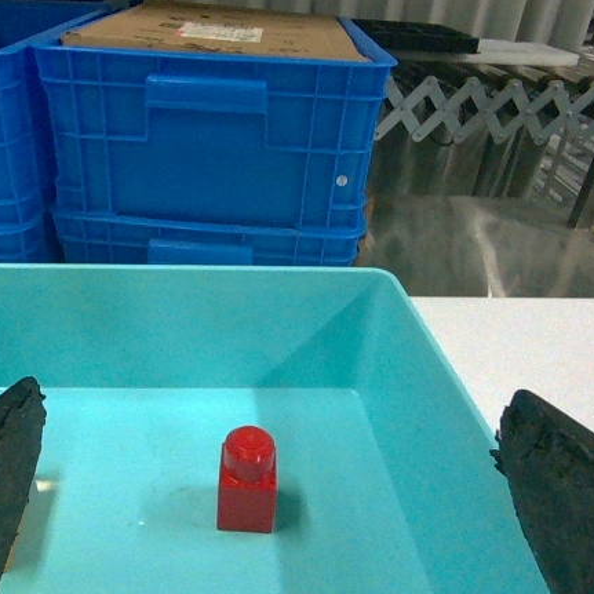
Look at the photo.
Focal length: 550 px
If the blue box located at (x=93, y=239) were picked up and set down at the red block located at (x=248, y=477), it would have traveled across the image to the right.
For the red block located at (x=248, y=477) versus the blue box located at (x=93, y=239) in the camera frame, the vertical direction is down.
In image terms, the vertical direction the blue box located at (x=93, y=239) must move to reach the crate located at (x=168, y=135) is up.
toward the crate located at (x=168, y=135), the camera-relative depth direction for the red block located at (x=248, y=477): farther
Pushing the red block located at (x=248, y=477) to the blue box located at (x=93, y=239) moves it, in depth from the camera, farther
